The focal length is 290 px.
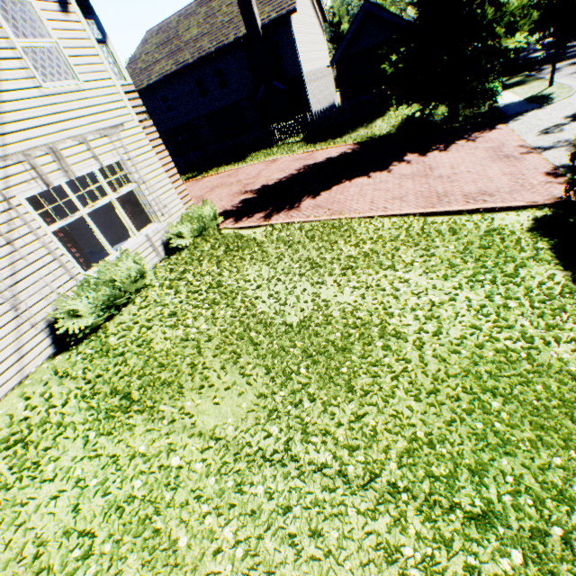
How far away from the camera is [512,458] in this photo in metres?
3.13

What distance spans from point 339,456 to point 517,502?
176 cm

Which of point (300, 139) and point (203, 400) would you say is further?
point (300, 139)

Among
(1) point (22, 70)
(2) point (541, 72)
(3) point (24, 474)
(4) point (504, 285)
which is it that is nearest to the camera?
(3) point (24, 474)

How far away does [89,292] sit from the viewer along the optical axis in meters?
6.38

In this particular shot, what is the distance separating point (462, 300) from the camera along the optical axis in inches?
205

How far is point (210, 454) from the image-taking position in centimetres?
381

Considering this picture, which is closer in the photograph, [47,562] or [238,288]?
[47,562]

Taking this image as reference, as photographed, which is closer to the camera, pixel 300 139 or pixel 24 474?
pixel 24 474

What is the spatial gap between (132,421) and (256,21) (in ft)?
83.3

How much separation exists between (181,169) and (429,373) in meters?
27.3

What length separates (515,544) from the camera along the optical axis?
260cm

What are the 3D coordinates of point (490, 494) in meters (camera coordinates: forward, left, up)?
(2.96, -2.09, -2.12)

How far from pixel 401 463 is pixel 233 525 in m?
1.99

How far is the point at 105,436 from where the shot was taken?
421cm

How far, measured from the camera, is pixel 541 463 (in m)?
3.08

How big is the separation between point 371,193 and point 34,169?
9226mm

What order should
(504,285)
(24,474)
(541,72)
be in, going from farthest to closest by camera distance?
(541,72) → (504,285) → (24,474)

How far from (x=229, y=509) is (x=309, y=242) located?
6233 millimetres

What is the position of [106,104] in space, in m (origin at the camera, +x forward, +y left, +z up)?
(7.45, 4.69, 4.74)

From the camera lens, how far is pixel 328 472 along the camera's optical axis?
134 inches

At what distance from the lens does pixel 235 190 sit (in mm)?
14641

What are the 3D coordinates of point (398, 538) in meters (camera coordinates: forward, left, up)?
(2.77, -1.06, -2.41)
